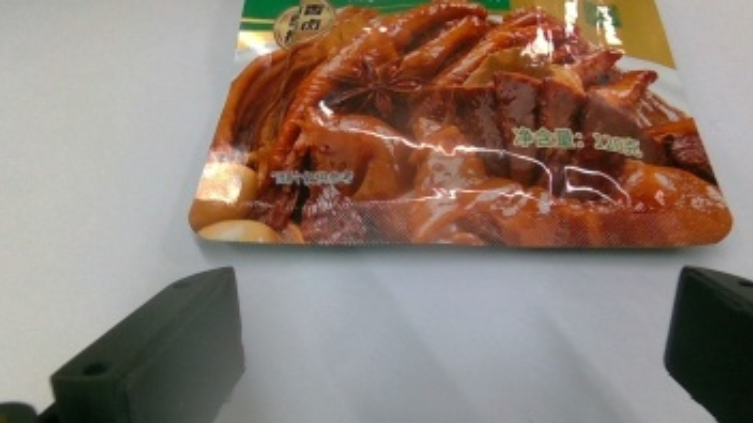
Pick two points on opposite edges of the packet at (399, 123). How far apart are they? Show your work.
Physical span ~ 16.1 cm
Endpoints: (219, 123), (694, 123)
Span in the image = 694 - 219 = 475 px
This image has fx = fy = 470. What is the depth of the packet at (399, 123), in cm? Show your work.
Distance = focal length * physical span / span in the image = 470 * 16.1 / 475 = 15.9 cm
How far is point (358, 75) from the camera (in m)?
0.161
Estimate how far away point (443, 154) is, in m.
0.148
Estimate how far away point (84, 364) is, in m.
0.060
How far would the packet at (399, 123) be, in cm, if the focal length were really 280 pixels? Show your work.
Distance = focal length * physical span / span in the image = 280 * 16.1 / 475 = 9.5 cm
